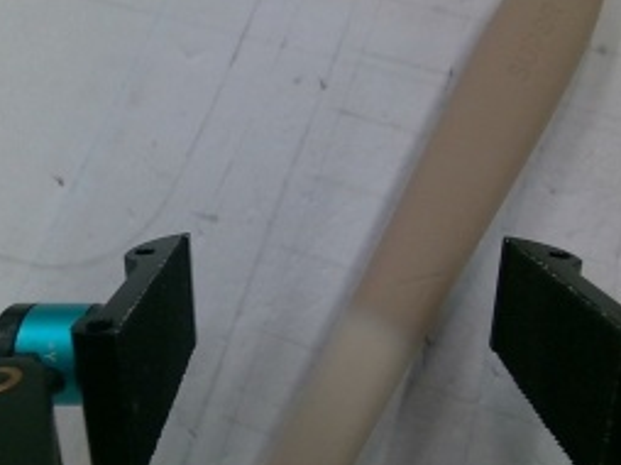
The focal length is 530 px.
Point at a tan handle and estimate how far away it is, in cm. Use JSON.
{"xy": [529, 50], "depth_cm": 12.4}
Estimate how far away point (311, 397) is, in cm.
11.0
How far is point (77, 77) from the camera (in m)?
0.142
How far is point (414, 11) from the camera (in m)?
0.146
